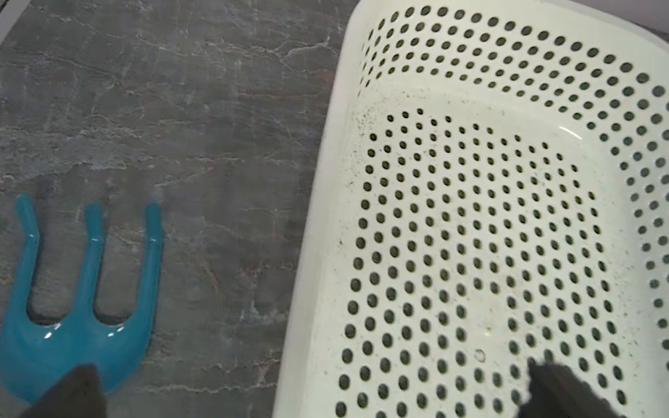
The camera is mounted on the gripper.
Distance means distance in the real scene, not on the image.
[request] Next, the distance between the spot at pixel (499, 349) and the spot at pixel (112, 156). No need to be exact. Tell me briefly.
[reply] About 10 in, straight-line.
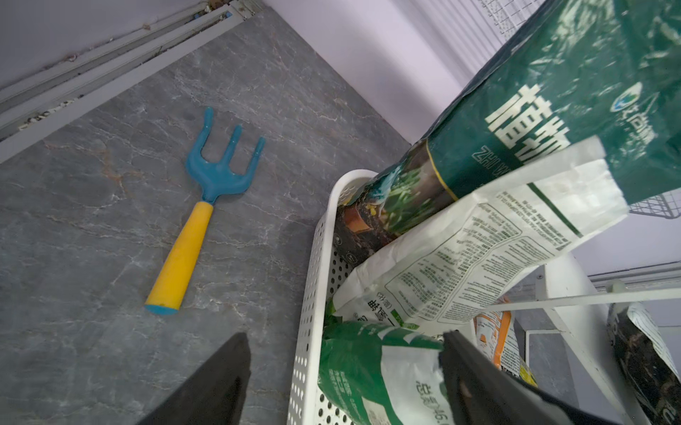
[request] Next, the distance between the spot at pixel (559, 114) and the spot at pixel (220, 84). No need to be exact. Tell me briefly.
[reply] About 15 in, straight-line.
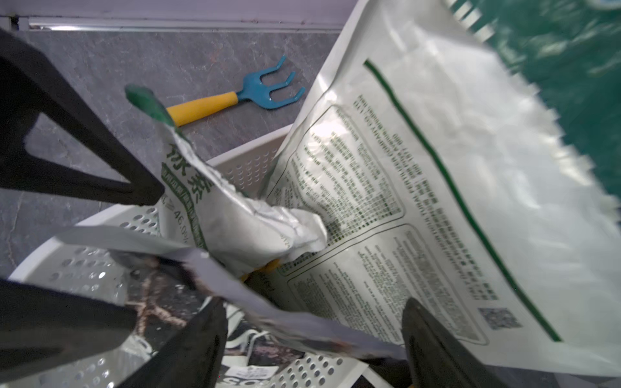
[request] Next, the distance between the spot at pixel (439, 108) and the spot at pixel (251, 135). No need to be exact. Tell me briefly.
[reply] About 11 in, straight-line.
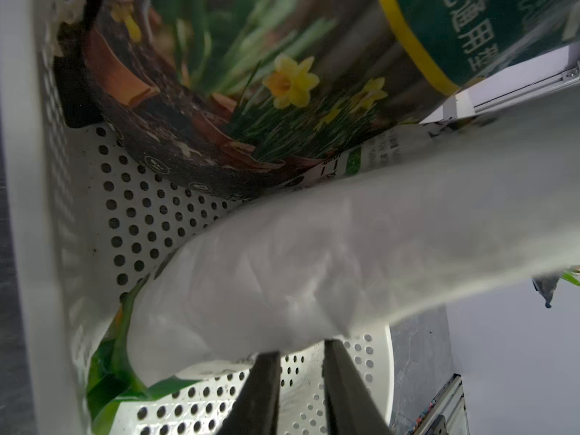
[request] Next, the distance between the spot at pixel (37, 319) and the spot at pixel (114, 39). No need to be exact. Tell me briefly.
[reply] About 4 in, straight-line.
